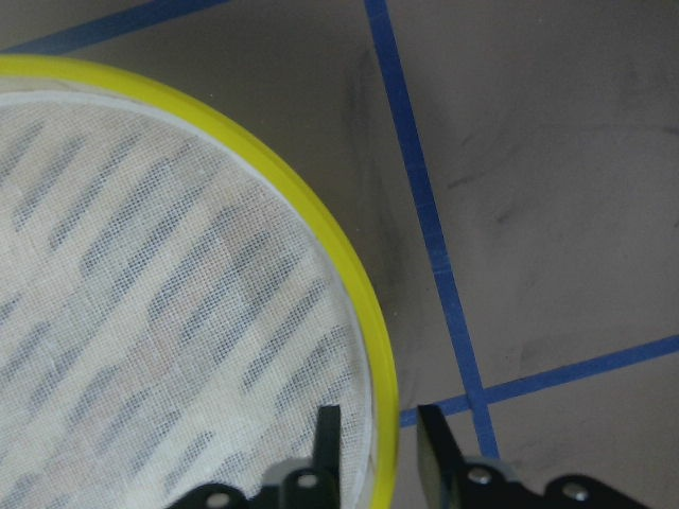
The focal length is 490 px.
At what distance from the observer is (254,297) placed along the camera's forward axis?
0.177 metres

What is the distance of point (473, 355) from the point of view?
0.883ft

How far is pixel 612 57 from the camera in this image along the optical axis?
23.9cm

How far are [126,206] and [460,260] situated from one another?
0.164 metres

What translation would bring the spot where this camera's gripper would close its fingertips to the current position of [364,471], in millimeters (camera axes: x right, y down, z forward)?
(-5, 13, 2)

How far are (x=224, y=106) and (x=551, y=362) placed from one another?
0.220 meters

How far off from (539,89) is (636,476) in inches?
9.05

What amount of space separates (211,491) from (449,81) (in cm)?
20.7

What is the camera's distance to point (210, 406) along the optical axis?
0.609ft

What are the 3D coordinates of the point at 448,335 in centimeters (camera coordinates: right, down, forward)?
(5.6, 4.6, 26.6)

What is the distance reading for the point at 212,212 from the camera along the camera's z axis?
16.9 cm

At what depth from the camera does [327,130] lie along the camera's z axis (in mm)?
243

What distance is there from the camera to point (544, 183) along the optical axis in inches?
9.88

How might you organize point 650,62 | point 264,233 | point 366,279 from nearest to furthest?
point 366,279
point 264,233
point 650,62

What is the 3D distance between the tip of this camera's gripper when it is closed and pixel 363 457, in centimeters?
1.2

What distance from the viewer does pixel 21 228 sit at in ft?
0.551

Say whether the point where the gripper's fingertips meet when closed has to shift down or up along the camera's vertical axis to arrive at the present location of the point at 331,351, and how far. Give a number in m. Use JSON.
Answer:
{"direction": "up", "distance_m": 0.024}

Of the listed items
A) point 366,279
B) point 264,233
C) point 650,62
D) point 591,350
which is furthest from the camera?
point 591,350

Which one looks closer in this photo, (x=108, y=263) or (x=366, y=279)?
(x=366, y=279)

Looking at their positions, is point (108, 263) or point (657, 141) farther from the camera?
point (657, 141)

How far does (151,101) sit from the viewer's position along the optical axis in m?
0.133

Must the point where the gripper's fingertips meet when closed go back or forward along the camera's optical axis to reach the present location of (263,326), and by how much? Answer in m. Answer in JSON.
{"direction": "forward", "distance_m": 0.019}

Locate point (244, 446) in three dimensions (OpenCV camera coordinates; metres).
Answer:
(-0.038, 0.073, 0.184)

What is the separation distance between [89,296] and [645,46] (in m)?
0.272

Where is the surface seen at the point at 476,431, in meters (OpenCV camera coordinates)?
(0.074, 0.102, 0.278)

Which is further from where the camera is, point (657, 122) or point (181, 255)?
point (657, 122)

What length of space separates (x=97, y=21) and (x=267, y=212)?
0.147 metres
